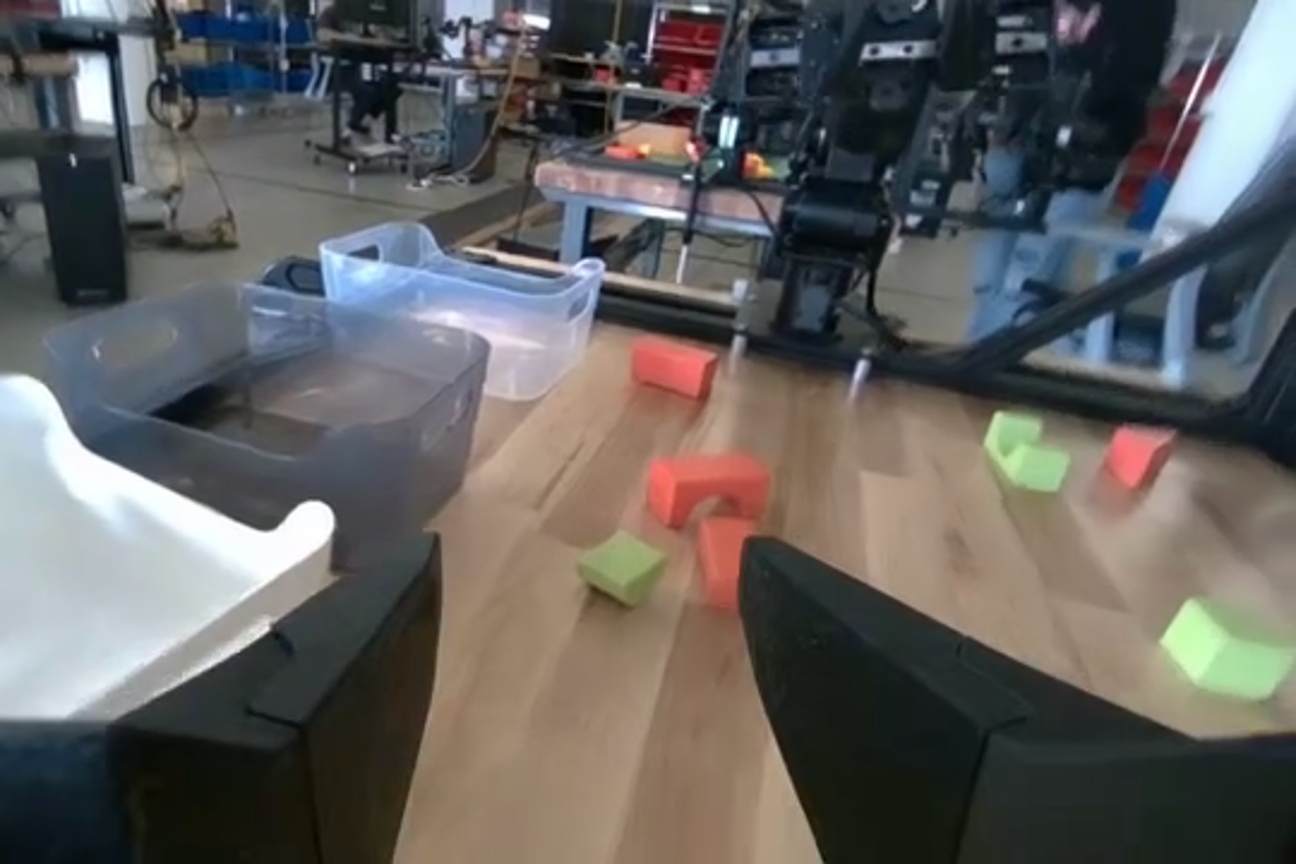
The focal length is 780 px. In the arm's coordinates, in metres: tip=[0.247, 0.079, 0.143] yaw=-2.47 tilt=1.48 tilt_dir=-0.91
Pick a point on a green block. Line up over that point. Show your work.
Green block: at (1225, 646)
Where the gripper would land: below the image
Error right in the image ≈ 0.316 m
Error up in the image ≈ 0.183 m
Image right, in the arm's axes = (cos(yaw), sin(yaw)) = (cos(-2.47), sin(-2.47)) = (-0.783, -0.622)
Image up, in the arm's axes = (-sin(yaw), cos(yaw)) = (0.622, -0.783)
Move = error right × image right + error up × image up = 0.316 × (-0.783, -0.622) + 0.183 × (0.622, -0.783) = (-0.134, -0.340) m
Goal = tip + move = (0.247, 0.079) + (-0.134, -0.340) = (0.113, -0.261) m
Distance to move = √((-0.134)² + (-0.340)²) = 0.365 m
Lined up before moving (within 0.02 m)? 0.365 ≥ 0.02, so no
